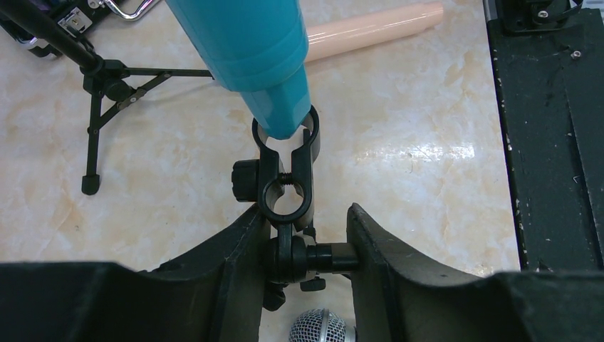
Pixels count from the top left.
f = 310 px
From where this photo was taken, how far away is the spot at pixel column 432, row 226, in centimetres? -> 29.4cm.
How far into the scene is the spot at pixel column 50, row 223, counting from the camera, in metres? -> 0.323m.
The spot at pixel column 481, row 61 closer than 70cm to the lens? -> Yes.
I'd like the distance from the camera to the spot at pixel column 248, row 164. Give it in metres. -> 0.133m.
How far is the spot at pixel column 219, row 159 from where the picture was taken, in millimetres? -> 327mm.
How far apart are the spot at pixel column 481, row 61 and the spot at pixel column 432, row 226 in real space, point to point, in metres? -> 0.190m.
